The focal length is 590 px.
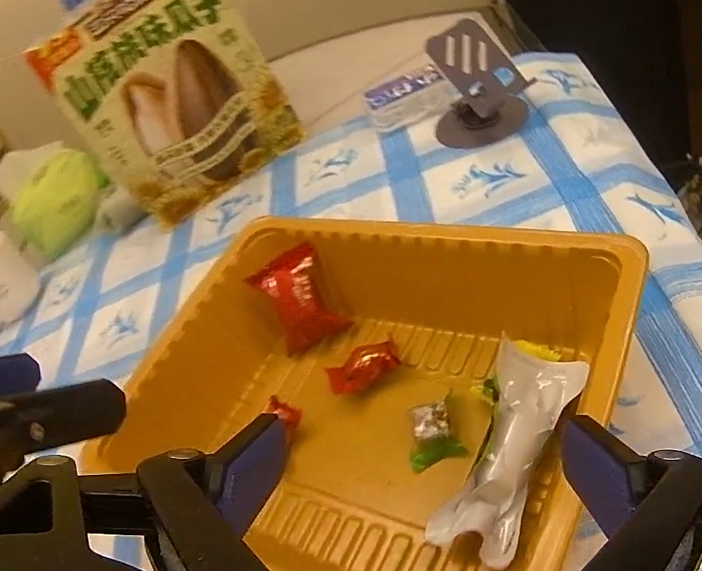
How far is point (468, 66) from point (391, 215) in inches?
5.60

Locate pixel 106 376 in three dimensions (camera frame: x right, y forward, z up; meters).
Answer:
(-0.216, 0.489, -0.079)

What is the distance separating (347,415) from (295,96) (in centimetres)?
49.9

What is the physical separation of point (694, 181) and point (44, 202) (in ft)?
2.79

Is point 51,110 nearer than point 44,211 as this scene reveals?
No

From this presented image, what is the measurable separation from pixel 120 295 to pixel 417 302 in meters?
0.34

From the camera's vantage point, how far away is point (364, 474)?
0.32 meters

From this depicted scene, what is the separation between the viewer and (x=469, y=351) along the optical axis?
0.35 m

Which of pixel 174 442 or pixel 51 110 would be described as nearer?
pixel 174 442

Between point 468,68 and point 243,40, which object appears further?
point 243,40

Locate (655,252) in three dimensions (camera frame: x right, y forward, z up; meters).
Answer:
(0.190, 0.338, 0.021)

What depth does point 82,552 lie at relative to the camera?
0.06 m

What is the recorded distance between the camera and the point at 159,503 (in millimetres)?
80

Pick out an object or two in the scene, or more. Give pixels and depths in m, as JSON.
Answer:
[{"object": "orange tray", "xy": [617, 306], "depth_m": 0.249}, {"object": "checked bench", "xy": [490, 179], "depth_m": 0.455}, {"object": "red snack packet", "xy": [295, 298], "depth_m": 0.385}, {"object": "silver pouch", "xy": [518, 441], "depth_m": 0.269}]

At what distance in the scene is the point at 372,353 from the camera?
1.156 feet

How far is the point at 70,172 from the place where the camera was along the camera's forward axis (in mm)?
708

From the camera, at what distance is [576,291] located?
0.30 meters

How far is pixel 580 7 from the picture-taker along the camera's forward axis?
831 millimetres
